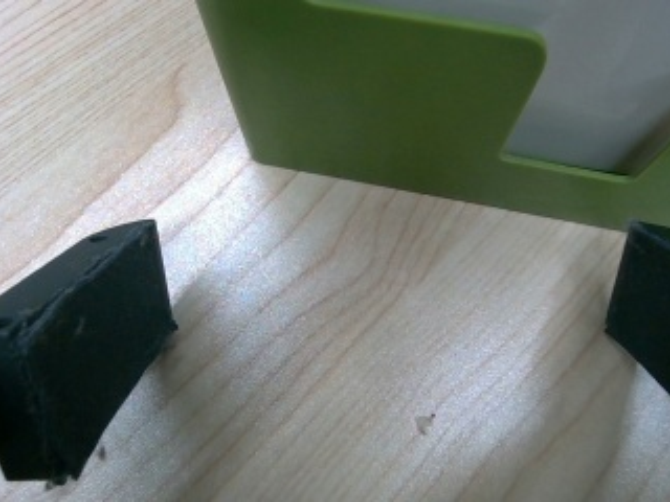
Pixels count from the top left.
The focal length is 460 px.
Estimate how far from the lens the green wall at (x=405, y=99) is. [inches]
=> around 3.1 in
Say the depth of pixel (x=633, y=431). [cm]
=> around 8.5 cm
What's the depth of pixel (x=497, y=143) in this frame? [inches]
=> around 3.3 in
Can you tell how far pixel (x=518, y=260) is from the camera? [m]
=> around 0.099 m
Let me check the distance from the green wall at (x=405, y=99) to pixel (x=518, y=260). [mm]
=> around 46 mm
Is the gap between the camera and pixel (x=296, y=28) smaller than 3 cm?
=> nope
